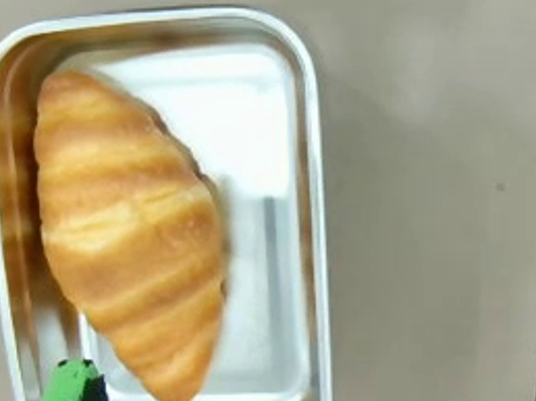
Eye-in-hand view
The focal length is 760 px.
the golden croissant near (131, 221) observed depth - 277 millimeters
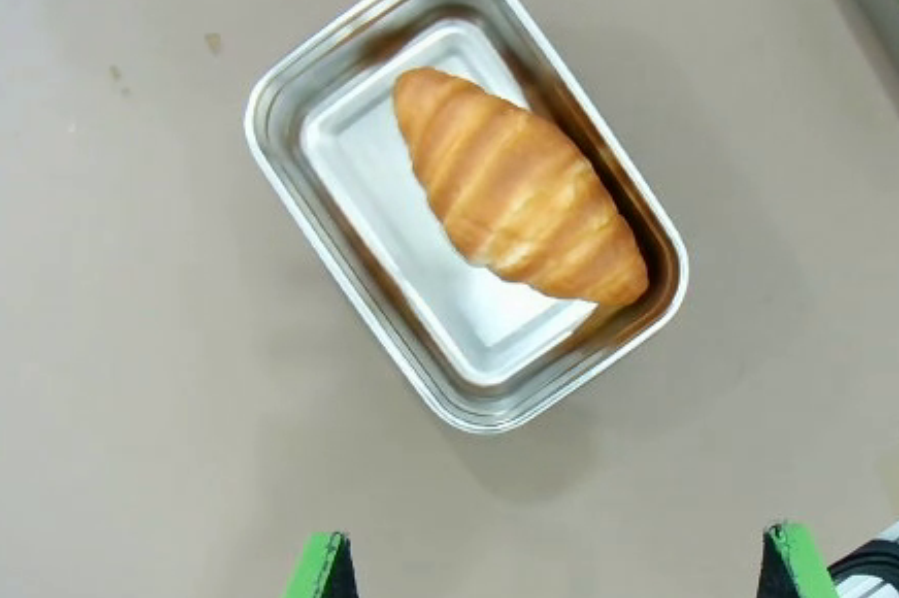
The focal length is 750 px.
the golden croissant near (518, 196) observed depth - 311 millimeters
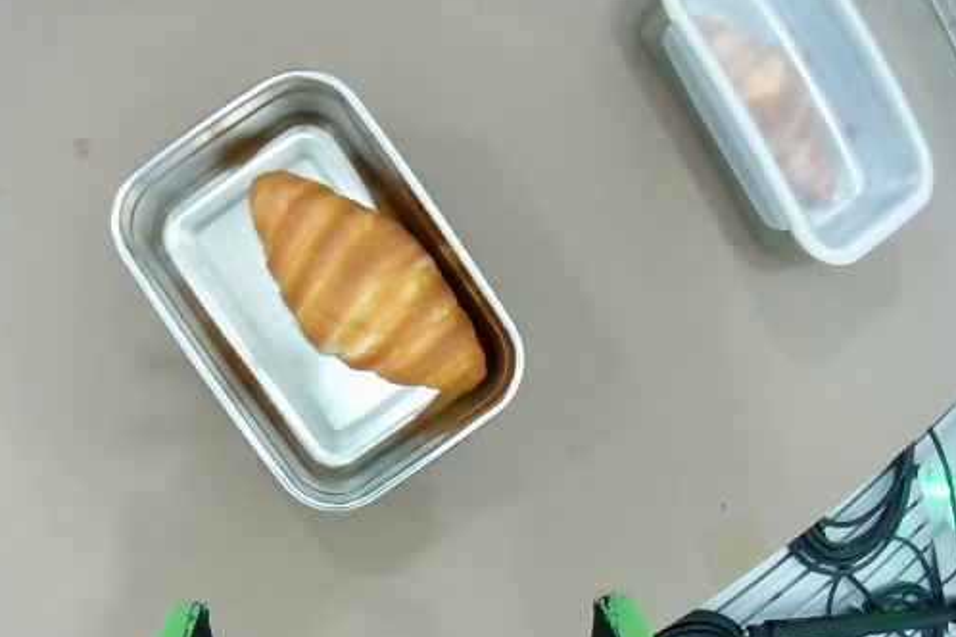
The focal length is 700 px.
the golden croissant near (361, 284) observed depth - 310 millimeters
